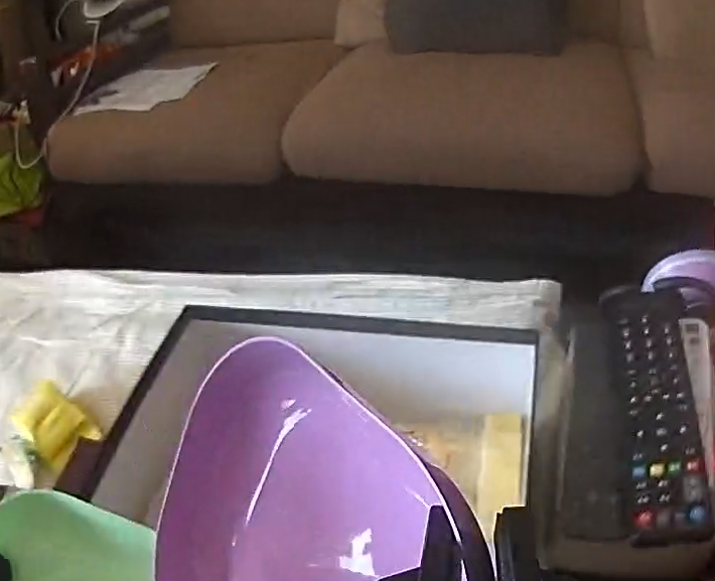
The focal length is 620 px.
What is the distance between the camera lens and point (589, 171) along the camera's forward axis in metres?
0.962

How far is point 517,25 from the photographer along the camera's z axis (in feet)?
3.871

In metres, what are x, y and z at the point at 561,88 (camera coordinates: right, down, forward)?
(0.360, -0.381, 1.058)

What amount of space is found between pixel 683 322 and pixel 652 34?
3.711ft

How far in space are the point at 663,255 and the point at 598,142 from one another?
0.768 feet

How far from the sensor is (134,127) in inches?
46.41

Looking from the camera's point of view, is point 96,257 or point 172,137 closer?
point 172,137

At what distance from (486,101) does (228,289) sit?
0.624m

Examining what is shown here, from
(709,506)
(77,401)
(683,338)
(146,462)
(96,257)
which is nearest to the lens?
(709,506)

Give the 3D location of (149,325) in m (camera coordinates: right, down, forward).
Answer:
(-0.227, 0.033, 0.647)

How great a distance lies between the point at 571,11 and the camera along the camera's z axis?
1269mm

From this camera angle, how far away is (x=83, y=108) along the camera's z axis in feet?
4.195

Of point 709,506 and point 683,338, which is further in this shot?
point 683,338

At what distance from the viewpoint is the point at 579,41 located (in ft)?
4.157

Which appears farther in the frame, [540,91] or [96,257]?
[96,257]

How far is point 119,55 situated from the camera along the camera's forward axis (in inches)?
56.79

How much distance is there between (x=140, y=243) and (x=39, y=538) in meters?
1.153

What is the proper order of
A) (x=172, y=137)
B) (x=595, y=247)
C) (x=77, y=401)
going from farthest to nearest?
(x=172, y=137), (x=595, y=247), (x=77, y=401)

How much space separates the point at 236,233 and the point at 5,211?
0.750m

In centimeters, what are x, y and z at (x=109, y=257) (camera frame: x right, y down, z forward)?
(-58.3, -8.7, 137.1)

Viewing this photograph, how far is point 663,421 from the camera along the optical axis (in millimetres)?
319

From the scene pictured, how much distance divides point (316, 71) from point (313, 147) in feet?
0.951

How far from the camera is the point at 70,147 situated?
1220 millimetres
